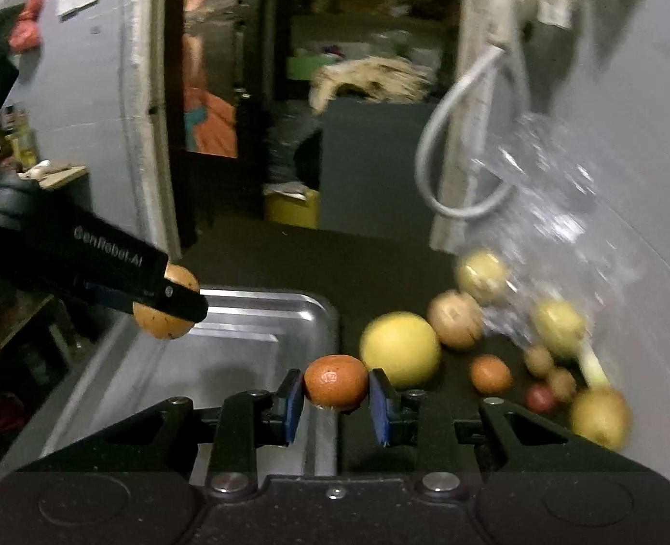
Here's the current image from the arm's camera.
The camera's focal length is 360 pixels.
Of the point at column 461, row 296 and the point at column 416, row 271, the lower depth value goes to the point at column 461, row 296.
The point at column 335, row 342 and the point at column 543, row 269 are 208 mm apart.
Comparing how far the point at column 543, row 269 and the point at column 368, row 444 are from the camera, the nearer is the point at column 368, row 444.
As the crow flies, the point at column 368, row 444 to the point at column 235, row 432 is 185 mm.
